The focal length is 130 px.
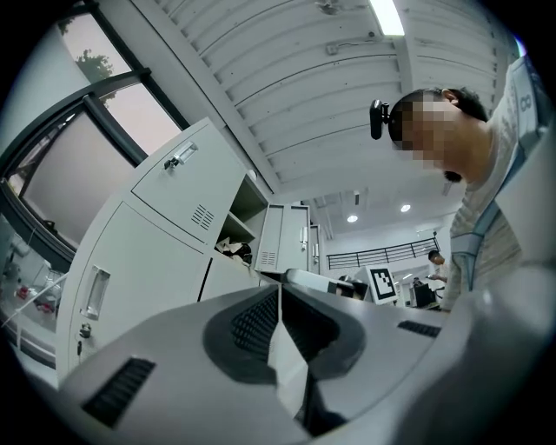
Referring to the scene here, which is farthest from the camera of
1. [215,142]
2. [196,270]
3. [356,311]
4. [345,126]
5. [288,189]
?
[288,189]

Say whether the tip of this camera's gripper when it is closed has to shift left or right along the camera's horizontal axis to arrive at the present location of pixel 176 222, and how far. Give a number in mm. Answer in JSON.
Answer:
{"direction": "left", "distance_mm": 292}

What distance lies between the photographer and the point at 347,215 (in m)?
5.475

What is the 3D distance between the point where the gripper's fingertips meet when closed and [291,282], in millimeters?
88

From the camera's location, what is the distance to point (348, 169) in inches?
64.19

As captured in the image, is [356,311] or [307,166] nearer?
[356,311]

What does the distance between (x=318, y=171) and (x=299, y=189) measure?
15.37 inches

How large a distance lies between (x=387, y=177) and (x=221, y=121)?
2.101 meters

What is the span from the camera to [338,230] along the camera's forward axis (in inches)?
255.69

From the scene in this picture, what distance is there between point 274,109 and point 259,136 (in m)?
0.367

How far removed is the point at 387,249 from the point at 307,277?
7.239 metres

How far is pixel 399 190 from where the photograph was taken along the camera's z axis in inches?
153.94

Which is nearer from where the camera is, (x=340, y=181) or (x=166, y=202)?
(x=166, y=202)

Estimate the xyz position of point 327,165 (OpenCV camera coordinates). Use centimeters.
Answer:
(66.9, -79.5, 167.8)

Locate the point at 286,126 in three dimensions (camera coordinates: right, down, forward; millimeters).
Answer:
(74, -1118, 1319)

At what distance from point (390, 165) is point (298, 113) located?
4.534 ft

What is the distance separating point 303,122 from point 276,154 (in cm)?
53.1

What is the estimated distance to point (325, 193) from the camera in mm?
1748

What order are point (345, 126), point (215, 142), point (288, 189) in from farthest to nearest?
1. point (288, 189)
2. point (345, 126)
3. point (215, 142)

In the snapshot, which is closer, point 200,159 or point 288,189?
point 200,159

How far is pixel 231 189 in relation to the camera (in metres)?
0.529

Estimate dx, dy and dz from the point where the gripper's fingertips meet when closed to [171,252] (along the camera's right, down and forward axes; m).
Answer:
(-0.289, 0.024, 0.169)

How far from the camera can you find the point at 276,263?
23.95 inches

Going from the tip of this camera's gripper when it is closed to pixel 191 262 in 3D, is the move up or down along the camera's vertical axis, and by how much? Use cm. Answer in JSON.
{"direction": "down", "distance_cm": 6.2}

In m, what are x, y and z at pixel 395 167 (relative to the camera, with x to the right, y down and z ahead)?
(1.561, -0.747, 1.343)

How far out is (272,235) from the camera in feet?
2.311

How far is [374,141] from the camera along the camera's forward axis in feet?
4.130
